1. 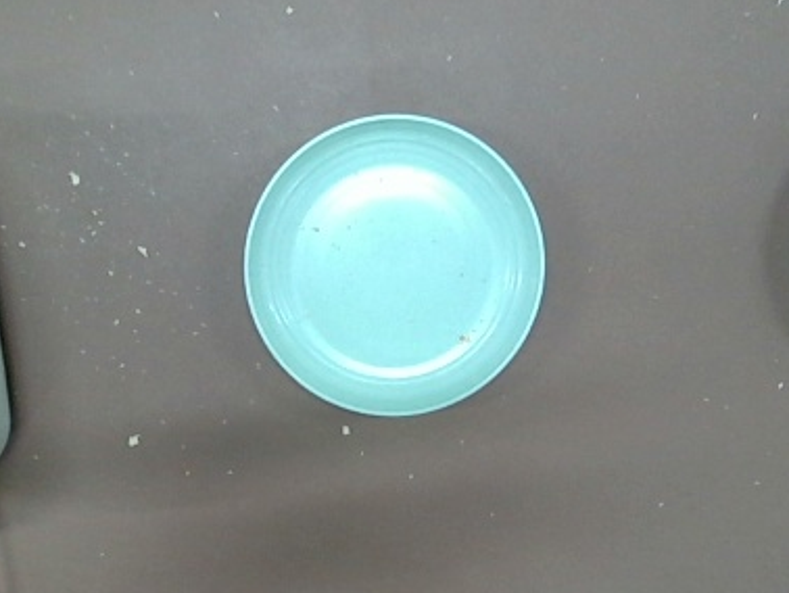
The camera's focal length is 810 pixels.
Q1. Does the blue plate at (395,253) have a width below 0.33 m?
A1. Yes.

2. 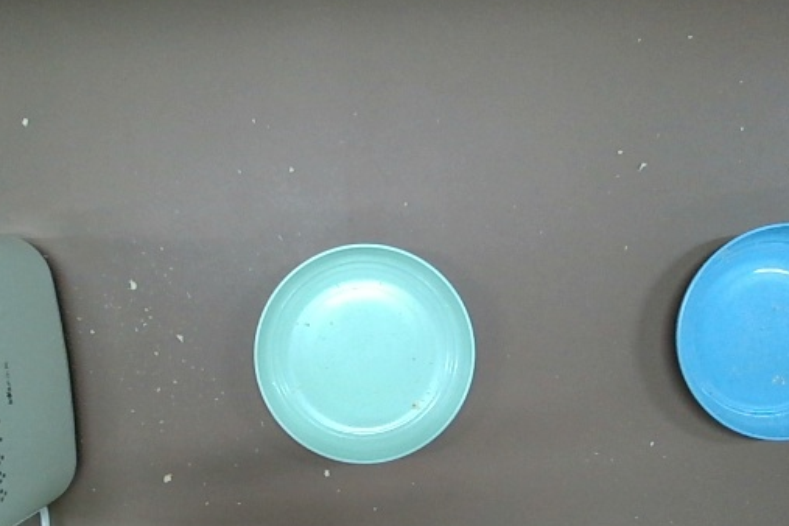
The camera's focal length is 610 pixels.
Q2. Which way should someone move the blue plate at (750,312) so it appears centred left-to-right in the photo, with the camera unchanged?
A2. Left.

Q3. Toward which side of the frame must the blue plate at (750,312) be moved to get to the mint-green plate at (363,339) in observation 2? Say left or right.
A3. Left.

